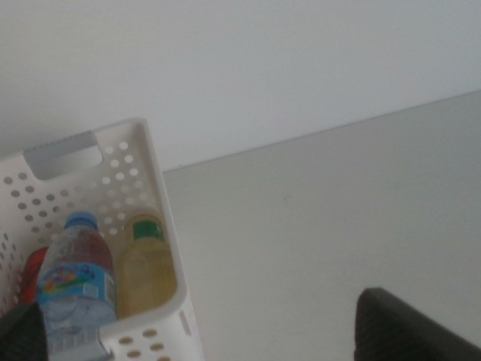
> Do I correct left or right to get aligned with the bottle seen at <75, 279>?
Left
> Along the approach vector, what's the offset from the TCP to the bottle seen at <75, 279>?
Approximately 25.0 cm
